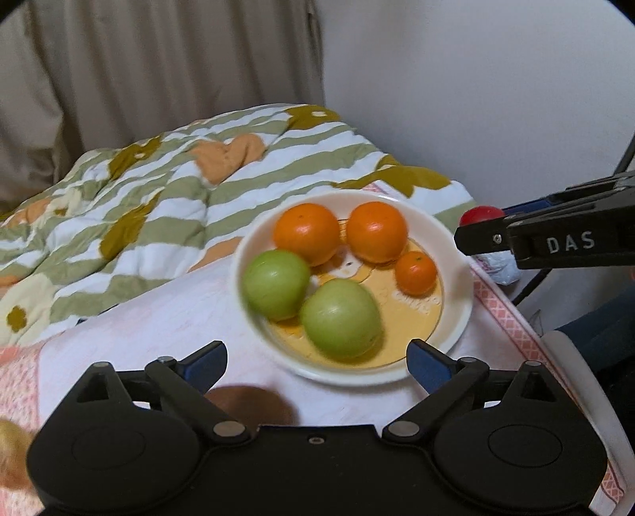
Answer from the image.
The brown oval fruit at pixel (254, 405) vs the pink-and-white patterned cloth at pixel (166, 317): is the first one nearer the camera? yep
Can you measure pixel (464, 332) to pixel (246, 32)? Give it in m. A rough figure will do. around 1.34m
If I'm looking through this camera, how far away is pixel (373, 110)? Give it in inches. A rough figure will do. around 36in
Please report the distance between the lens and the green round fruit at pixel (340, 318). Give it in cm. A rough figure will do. around 19cm
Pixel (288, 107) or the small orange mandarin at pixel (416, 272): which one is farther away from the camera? pixel (288, 107)
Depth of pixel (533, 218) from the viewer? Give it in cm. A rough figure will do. around 10cm
